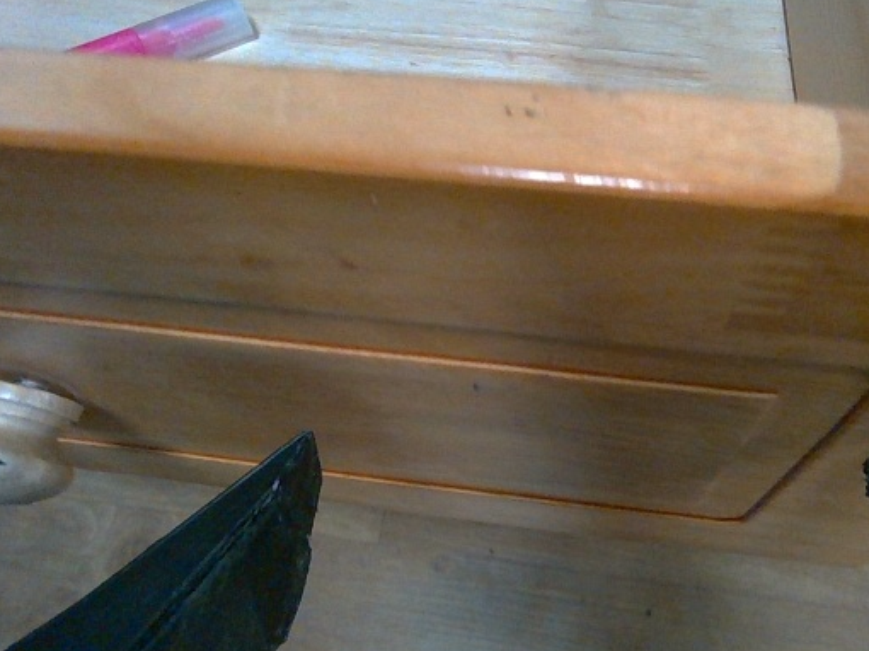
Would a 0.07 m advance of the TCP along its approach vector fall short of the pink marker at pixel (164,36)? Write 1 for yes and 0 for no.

1

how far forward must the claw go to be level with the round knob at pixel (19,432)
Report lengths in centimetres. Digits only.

1.4

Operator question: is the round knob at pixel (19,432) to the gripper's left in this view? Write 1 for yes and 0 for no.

1

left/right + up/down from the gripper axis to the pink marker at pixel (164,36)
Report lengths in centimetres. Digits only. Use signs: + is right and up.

[-13.1, 3.2]

